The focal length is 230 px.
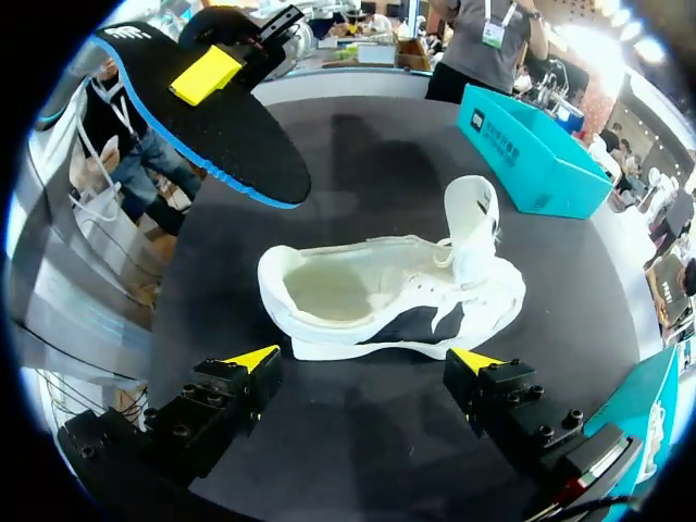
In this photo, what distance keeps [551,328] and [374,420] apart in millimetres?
282

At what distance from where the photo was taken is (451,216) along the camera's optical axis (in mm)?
160

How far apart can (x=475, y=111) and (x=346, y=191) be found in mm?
410

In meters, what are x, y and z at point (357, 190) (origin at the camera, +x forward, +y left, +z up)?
(0.364, 0.010, 0.127)

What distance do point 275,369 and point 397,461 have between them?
18.8 cm

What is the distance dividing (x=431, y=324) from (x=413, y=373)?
3.07 inches

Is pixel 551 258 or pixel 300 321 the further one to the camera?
pixel 551 258

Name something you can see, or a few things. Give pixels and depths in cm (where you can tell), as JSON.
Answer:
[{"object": "shoe", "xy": [392, 290]}, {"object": "insole", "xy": [223, 136], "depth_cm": 8.3}]

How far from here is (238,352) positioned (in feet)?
0.75

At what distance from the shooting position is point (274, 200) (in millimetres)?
106

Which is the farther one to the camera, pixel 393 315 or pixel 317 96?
pixel 317 96

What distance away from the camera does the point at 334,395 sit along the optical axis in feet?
0.70

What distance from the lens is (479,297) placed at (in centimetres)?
18.6

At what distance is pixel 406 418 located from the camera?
0.20 m

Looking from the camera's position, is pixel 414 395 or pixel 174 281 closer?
pixel 414 395

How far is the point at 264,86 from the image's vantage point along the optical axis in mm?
840

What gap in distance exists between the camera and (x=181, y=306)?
0.25 meters

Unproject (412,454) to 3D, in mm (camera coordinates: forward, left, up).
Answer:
(179, -52, -198)
